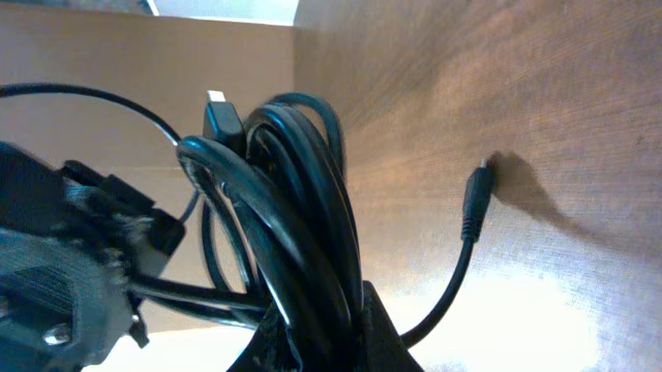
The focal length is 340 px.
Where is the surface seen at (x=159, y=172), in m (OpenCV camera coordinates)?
(-0.429, -0.032, 0.852)

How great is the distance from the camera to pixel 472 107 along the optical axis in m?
0.218

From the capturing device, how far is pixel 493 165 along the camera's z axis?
20.1cm

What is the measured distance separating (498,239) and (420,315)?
0.123 meters

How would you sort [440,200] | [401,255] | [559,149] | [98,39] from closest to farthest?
[559,149], [440,200], [401,255], [98,39]

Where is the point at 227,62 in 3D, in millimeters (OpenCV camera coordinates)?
(-277, -334, 916)

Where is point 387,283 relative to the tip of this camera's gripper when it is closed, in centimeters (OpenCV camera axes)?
(6.3, 7.0, 25.9)

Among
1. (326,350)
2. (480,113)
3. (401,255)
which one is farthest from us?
(401,255)

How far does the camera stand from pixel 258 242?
76 millimetres

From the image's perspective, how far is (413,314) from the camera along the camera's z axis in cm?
30.0

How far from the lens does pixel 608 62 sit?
136mm

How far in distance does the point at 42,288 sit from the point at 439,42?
0.886 ft

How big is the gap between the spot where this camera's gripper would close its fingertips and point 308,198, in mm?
35

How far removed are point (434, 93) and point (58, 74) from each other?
0.942m

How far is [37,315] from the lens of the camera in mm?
117

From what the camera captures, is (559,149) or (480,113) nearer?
(559,149)

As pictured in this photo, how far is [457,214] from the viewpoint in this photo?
9.26 inches

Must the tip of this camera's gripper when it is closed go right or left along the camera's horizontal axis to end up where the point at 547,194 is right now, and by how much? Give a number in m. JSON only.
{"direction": "right", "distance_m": 0.109}

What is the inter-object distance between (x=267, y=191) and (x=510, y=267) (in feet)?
0.556

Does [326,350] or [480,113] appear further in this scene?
[480,113]

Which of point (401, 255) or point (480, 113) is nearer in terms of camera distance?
point (480, 113)

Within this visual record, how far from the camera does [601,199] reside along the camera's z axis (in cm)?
14.0

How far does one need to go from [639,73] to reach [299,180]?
0.455 feet

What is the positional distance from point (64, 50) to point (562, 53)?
3.414 feet

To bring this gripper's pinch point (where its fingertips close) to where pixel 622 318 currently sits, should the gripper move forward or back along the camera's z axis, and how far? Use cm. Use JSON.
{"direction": "forward", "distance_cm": 3.9}

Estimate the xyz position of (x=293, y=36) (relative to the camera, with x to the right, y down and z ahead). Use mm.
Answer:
(-100, -425, 960)

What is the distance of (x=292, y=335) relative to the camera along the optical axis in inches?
2.59
